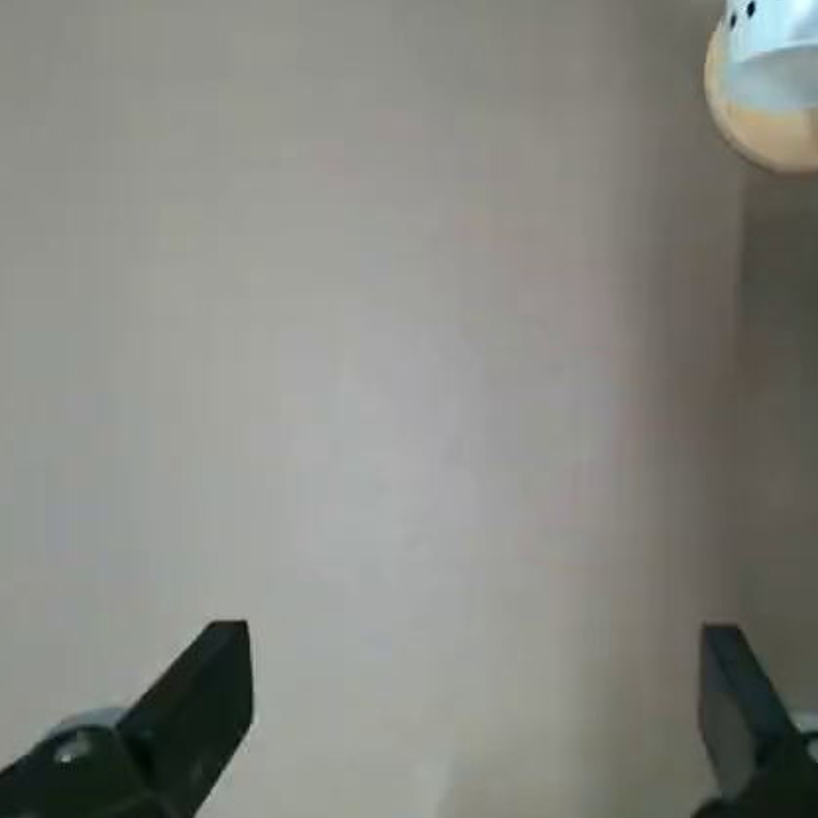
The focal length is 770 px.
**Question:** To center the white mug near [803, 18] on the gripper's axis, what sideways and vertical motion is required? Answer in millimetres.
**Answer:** 153 millimetres right; 213 millimetres up

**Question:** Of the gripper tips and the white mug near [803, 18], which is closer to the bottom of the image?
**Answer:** the gripper tips

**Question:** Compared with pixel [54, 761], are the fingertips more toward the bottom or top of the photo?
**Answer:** top

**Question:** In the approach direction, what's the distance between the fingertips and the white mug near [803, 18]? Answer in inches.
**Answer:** around 10.8 inches

